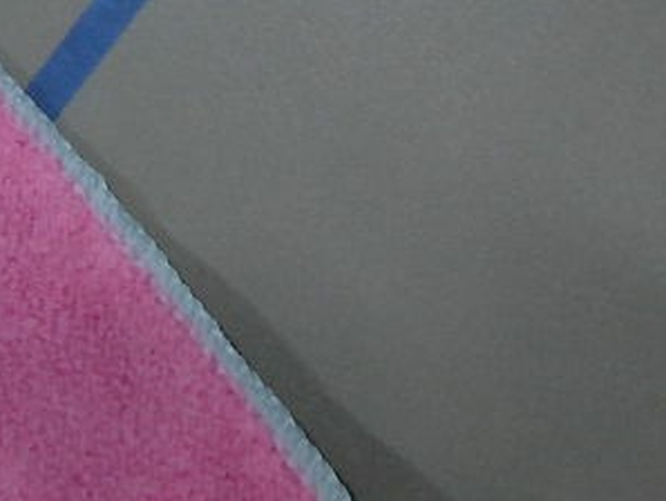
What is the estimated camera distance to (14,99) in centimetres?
21.1

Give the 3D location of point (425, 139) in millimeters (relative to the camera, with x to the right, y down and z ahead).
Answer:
(17, -20, 187)

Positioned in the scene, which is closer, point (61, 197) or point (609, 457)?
point (609, 457)

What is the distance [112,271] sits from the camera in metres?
0.199

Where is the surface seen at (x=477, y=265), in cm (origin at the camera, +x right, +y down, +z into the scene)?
(2.5, 0.3, 18.1)

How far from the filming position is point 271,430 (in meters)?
0.186

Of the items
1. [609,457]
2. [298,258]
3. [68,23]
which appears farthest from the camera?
[68,23]

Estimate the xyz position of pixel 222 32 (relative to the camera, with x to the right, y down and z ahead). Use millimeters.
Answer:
(-22, -43, 201)

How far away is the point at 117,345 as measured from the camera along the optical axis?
19.7 cm

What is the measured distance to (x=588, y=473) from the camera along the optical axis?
0.172 meters

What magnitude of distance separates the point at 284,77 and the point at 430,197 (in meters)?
0.037

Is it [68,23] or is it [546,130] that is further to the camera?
[68,23]

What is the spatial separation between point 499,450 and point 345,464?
0.028 metres

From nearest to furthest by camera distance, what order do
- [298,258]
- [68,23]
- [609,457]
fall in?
[609,457]
[298,258]
[68,23]

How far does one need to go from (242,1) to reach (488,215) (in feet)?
0.213

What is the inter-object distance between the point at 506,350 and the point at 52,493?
8.9 centimetres

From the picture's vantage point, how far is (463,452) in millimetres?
178

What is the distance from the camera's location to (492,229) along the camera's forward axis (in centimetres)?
18.1

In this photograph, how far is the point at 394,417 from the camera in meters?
0.182

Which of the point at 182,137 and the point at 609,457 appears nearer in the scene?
the point at 609,457

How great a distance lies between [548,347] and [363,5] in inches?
2.85

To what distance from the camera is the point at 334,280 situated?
189 millimetres
